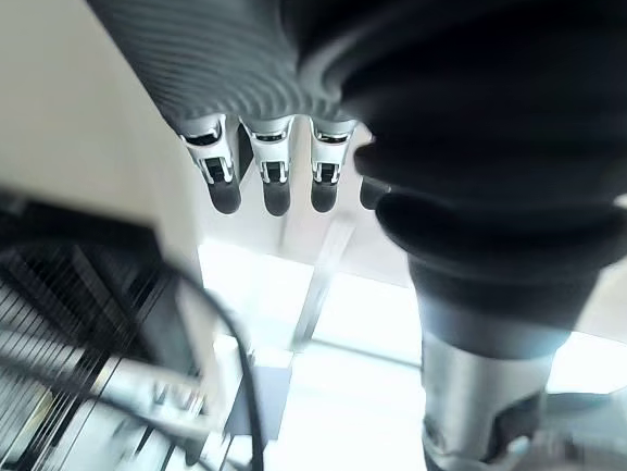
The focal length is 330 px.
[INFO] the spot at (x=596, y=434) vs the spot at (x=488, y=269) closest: the spot at (x=488, y=269)
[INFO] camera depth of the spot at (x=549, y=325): 0.075 m
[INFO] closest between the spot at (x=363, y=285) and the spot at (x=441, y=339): the spot at (x=441, y=339)
